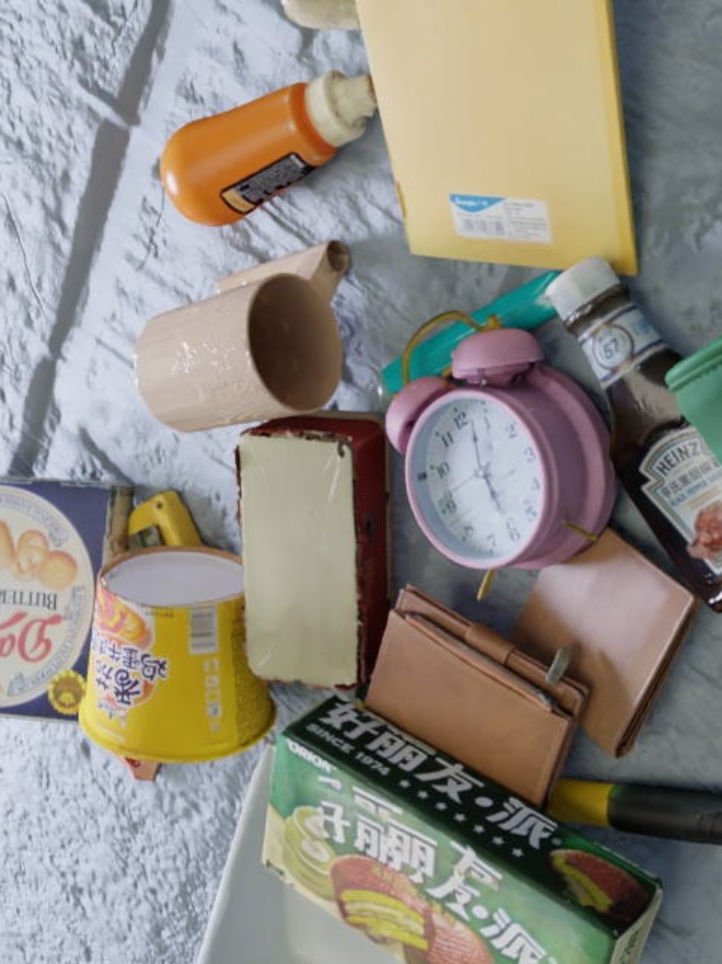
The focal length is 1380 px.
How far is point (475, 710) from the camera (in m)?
0.81
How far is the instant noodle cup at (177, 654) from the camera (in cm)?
94.7
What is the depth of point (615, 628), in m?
0.78
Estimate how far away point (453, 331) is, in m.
0.81
